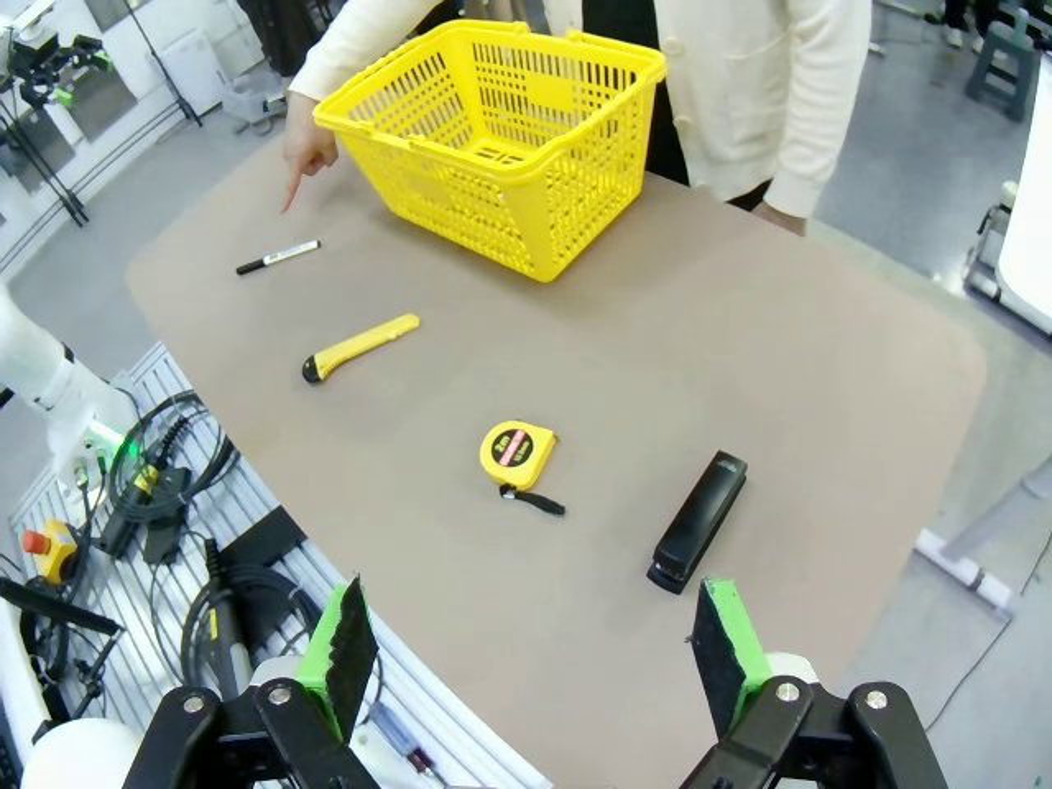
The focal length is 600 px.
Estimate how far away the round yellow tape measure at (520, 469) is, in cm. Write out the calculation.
Actual size ≈ 7.2 cm
Endpoints: (515, 422), (524, 500)
Size in pixels = √((524 - 515)² + (500 - 422)²) = 79 px
Distance = focal length · actual size / size in pixels = 600 · 7.2 / 79 = 54.7 cm
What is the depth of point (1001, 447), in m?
1.302
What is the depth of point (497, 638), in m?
0.466
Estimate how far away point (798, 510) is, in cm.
46.9
